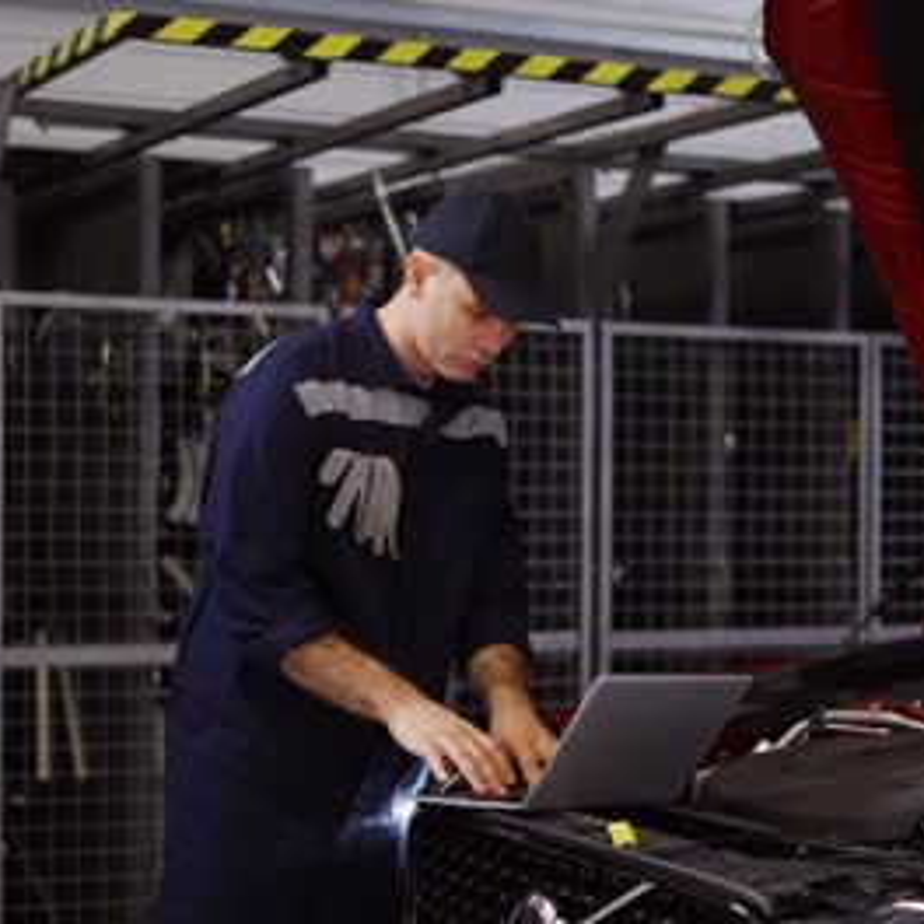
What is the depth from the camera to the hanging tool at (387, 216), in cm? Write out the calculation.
Edge pixels: (373, 173), (404, 258)
True size parallel to the image plane ≈ 26.4 cm
Size in pixels = √((404 − 373)² + (258 − 173)²) = 90 px
Focal length ≈ 2200 px
Depth = focal length × true size ÷ size in pixels = 2200 × 26.4 ÷ 90 = 645.3 cm
